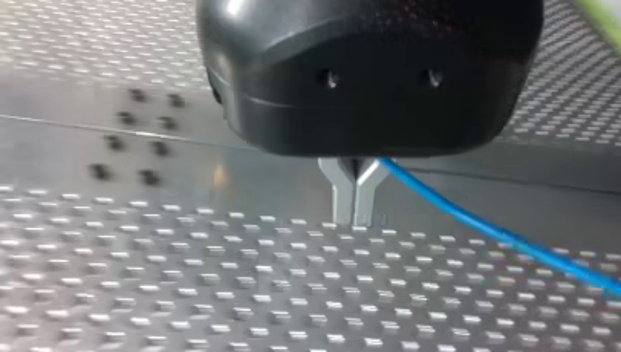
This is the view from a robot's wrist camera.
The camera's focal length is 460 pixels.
[request] For this image, determine the depth of the spot at (398,216). Answer in a sentence.
[reply] The camera sees the spot at (398,216) at a depth of 0.318 m.
[request] Check if the spot at (250,282) is closer to camera than the spot at (505,189). Answer yes or no.
[reply] Yes.
[request] How far off is the spot at (369,329) from whoever took this picture? Answer in a sentence.
[reply] Along the camera's viewing axis, the spot at (369,329) is 0.250 m out.
[request] quick q: the spot at (185,306) under 0.2 m from the cam? Answer yes or no.
[reply] No.
[request] how far away is the spot at (505,189) from the spot at (20,14)
Answer in a sentence.
[reply] The spot at (20,14) and the spot at (505,189) sit about 0.456 m from each other.
